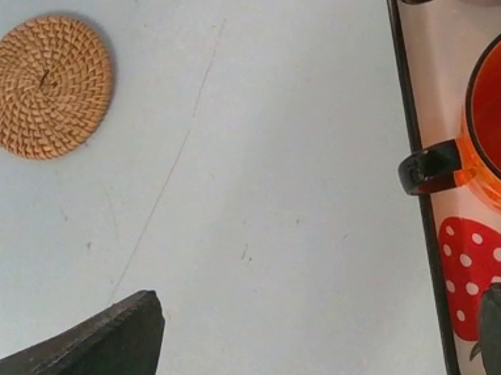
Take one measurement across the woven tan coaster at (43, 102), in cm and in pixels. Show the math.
Real span: about 10.0 cm
Edge pixels: (13, 153), (79, 21)
Span in the image = sqrt((79 - 13)^2 + (153 - 21)^2) = 148 px
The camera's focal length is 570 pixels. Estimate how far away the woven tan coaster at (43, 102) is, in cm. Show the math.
Distance from the camera = focal length * real span / span in the image = 570 * 10.0 / 148 = 38.5 cm
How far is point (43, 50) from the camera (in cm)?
38.4
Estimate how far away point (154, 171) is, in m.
0.36
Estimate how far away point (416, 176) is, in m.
0.27
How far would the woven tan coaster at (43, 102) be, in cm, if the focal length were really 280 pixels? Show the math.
Distance from the camera = focal length * real span / span in the image = 280 * 10.0 / 148 = 18.9 cm
